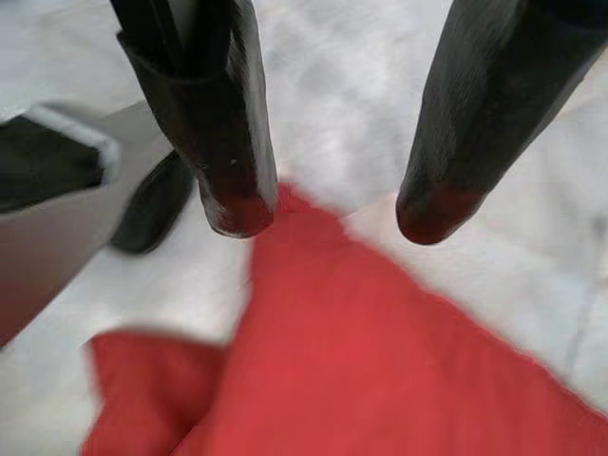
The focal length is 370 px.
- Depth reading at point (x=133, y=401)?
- 27.6 cm
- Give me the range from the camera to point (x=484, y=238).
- 44.8 cm
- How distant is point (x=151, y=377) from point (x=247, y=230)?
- 25.1 cm
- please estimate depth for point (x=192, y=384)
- 29.1 cm
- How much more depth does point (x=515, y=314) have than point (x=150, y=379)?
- 15.2 cm
